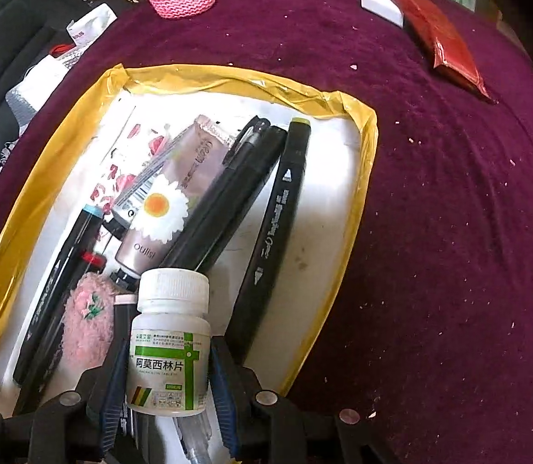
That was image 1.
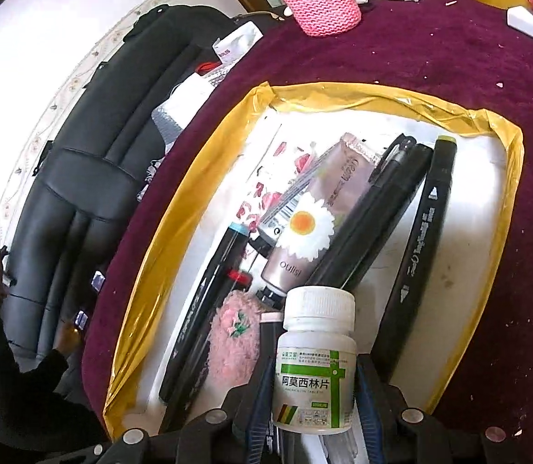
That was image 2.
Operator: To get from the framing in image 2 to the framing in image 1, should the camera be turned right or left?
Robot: right
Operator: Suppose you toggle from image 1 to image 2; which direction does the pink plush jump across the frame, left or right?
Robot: right
